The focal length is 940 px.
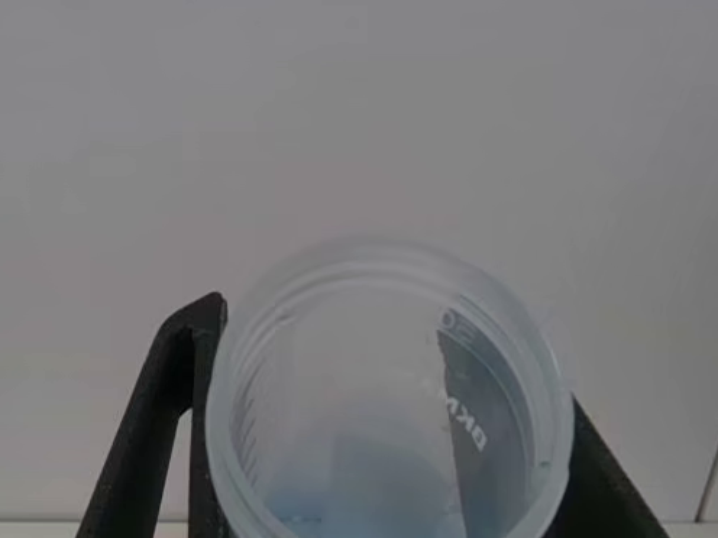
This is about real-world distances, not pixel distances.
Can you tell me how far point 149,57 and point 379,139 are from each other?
0.257 ft

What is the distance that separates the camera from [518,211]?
1.086 ft

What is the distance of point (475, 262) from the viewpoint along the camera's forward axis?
0.344 meters

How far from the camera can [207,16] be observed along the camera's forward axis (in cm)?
28.6

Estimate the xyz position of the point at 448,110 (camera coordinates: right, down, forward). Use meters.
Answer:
(0.027, -0.050, 0.307)

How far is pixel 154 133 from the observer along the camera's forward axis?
311 millimetres

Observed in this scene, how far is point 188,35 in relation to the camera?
0.951ft

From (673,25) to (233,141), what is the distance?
138 millimetres

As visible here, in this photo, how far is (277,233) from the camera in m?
0.337

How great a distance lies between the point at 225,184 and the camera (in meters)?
0.323

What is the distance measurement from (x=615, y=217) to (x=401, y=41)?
0.100 metres

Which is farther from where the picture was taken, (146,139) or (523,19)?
(146,139)

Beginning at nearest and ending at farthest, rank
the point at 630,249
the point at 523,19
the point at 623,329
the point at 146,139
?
the point at 523,19 < the point at 146,139 < the point at 630,249 < the point at 623,329

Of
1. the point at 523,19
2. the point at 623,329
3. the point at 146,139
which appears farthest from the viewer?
the point at 623,329

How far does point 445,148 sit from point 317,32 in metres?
0.057

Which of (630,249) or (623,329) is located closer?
(630,249)

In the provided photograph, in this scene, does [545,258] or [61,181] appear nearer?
[61,181]

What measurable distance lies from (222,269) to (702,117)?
0.553ft

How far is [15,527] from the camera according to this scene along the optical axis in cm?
45.0

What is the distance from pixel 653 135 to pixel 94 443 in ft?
0.865

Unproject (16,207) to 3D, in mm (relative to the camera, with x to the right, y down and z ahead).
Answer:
(-123, -22, 329)

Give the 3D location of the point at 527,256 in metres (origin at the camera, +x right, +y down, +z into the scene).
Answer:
(0.059, -0.004, 0.344)

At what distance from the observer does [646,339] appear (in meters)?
0.368
